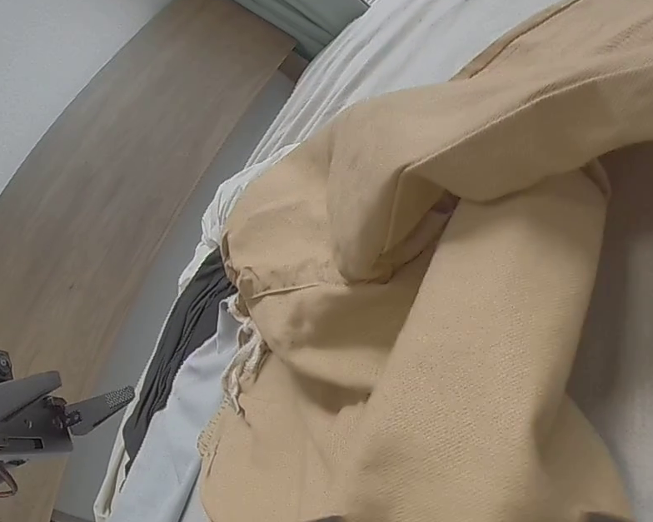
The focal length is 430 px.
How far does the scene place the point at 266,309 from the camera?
26.1cm

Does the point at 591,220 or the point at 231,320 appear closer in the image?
the point at 591,220

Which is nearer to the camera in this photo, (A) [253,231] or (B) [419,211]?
(B) [419,211]

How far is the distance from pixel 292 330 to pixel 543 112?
0.17 meters

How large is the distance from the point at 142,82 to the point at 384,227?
1.22 m

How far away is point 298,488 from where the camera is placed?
0.23 meters

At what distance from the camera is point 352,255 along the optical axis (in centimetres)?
17.1

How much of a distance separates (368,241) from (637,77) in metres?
0.10

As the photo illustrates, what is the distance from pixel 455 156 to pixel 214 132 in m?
1.19

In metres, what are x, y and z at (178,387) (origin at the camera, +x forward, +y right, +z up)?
(0.493, -0.174, -0.139)

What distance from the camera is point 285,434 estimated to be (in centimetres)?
27.5

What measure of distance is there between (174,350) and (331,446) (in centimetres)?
39.1

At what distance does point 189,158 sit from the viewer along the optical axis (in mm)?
1149

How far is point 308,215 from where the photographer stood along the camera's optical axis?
0.921 feet

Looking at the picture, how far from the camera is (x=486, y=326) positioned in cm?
9.2

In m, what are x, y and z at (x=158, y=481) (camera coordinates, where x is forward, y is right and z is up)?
(0.434, -0.190, -0.226)

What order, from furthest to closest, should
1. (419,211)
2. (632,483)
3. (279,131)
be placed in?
(279,131)
(419,211)
(632,483)

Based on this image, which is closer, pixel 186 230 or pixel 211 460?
pixel 211 460

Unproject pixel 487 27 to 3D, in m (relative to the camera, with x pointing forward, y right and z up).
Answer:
(0.337, 0.128, 0.207)

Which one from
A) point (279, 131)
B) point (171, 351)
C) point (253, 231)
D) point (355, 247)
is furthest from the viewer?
point (279, 131)

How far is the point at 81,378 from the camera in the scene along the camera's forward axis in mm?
895

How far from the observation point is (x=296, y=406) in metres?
0.28
